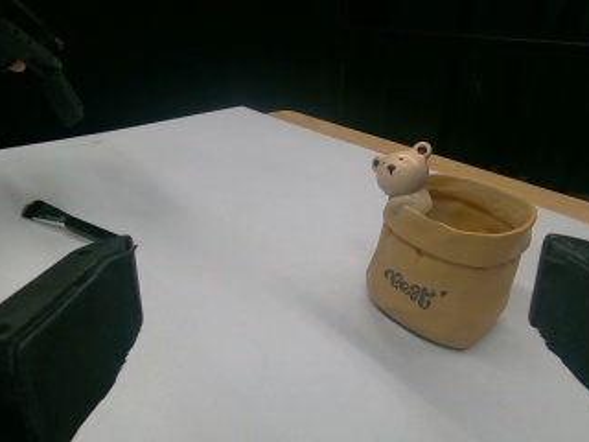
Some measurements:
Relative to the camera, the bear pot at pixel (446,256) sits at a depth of 20.0 cm.
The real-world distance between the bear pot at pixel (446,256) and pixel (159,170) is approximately 36.2 cm.
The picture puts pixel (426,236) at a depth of 20.5 cm.
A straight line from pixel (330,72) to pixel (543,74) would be 98.0 cm long.
